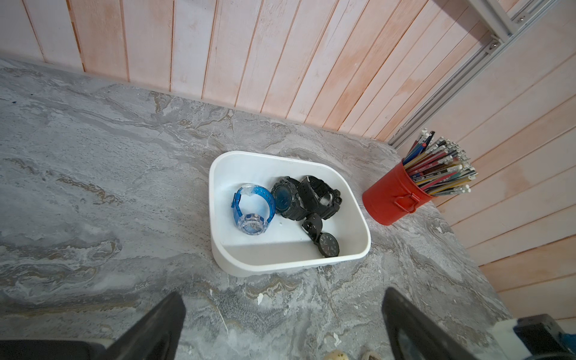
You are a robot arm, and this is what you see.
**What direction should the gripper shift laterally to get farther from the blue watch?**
right

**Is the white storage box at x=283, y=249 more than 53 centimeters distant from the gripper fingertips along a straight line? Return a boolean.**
false

